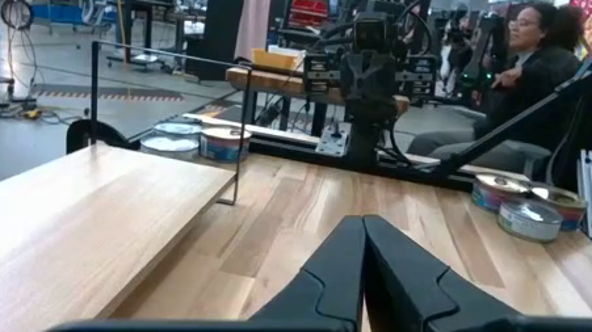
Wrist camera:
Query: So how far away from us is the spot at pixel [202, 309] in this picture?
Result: 36.7 cm.
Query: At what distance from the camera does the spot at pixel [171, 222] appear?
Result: 40.9 cm.
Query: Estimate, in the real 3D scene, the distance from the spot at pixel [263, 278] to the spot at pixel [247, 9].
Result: 531.2 cm.
